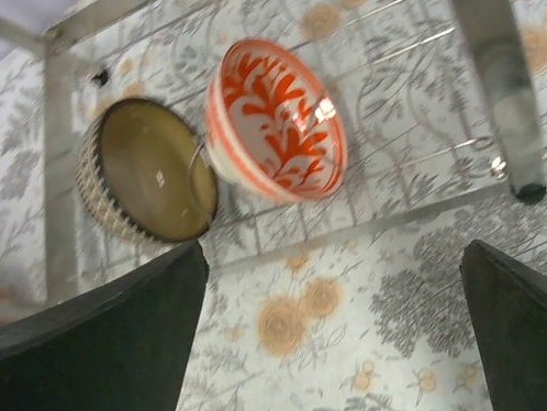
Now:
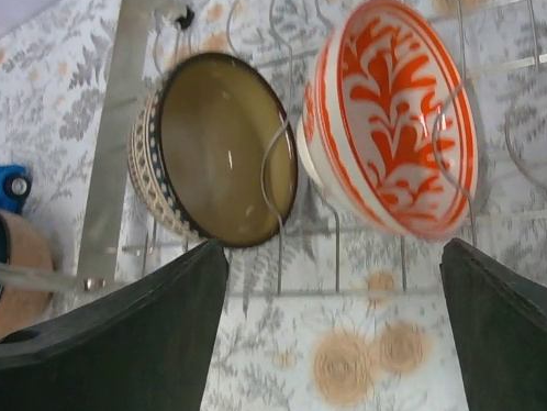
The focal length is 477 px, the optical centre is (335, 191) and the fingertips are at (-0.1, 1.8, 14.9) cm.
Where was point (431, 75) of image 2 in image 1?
[299, 87]
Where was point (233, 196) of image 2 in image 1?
[169, 205]
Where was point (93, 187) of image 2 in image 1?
[48, 230]
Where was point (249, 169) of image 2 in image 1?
[178, 183]
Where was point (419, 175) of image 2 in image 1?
[306, 162]
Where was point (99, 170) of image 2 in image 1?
[50, 215]
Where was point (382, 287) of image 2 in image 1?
[301, 257]
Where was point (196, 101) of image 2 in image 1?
[123, 139]
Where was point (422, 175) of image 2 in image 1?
[308, 161]
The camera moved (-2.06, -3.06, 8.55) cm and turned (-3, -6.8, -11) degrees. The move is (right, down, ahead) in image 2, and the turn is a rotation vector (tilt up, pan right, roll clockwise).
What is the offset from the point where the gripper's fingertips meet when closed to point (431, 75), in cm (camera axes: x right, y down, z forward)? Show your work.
In image 1: (299, 87)
Lens distortion: small
Corrected for the turn = (299, 87) rotated by (3, 6.8, 11) degrees = (378, 61)
Parallax in x = 378 - 431 = -53 px
Pixels from centre = 378 - 335 = 43 px
Depth = (focal length · move right - pixels from centre · move ahead) / parallax = (477 · (-2.06) - 43 · 8.55) / (-53) = (-982.62 - 367.65) / (-53) = -1350.27 / (-53) = 25.5 cm
Right of the camera = (x - centre x) · depth / focal length = (431 - 335) · 25.5 / 477 = 5.1 cm
Down from the camera = (y - centre y) · depth / focal length = (75 - 191) · 25.5 / 477 = -6.2 cm
Offset = (right, down, depth) - fingertips = (5.1, -6.2, 25.5) - (-0.1, 1.8, 14.9) = (5.2, -8.0, 10.6) cm
Is that point where the fingertips would close? no
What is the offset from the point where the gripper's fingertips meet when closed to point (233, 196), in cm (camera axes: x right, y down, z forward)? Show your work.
In image 1: (169, 205)
Lens distortion: small
Corrected for the turn = (169, 205) rotated by (3, 6.8, 11) degrees = (232, 154)
Parallax in y = 154 - 196 = -42 px
Pixels from centre = 154 - 191 = -37 px
Depth = (focal length · move down - pixels from centre · move ahead) / parallax = (477 · (-3.06) - (-37) · 8.55) / (-42) = (-1459.62 - (-316.35)) / (-42) = -1143.27 / (-42) = 27.2 cm
Right of the camera = (x - centre x) · depth / focal length = (233 - 335) · 27.2 / 477 = -5.8 cm
Down from the camera = (y - centre y) · depth / focal length = (196 - 191) · 27.2 / 477 = 0.3 cm
Offset = (right, down, depth) - fingertips = (-5.8, 0.3, 27.2) - (-0.1, 1.8, 14.9) = (-5.7, -1.5, 12.3) cm
Is that point where the fingertips would close? no
